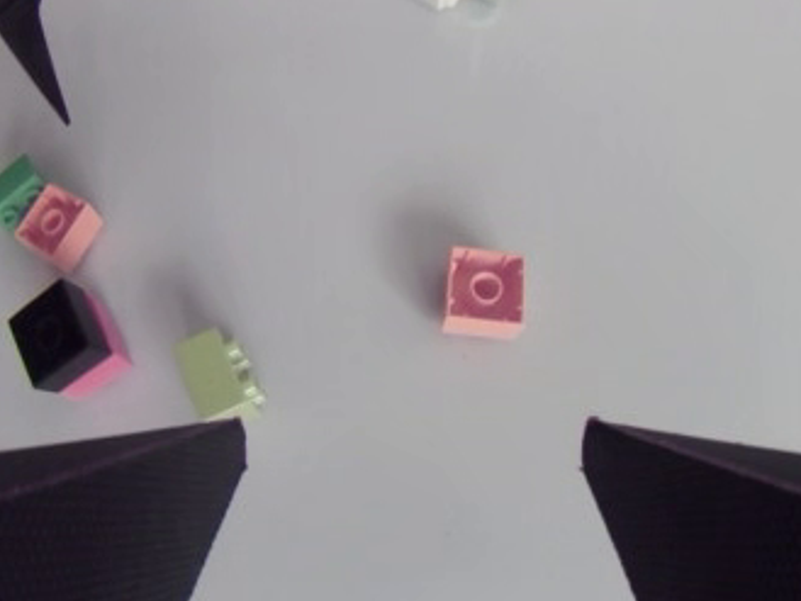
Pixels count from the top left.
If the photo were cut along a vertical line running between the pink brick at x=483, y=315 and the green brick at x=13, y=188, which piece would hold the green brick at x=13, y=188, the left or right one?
left

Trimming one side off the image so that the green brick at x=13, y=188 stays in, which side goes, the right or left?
right

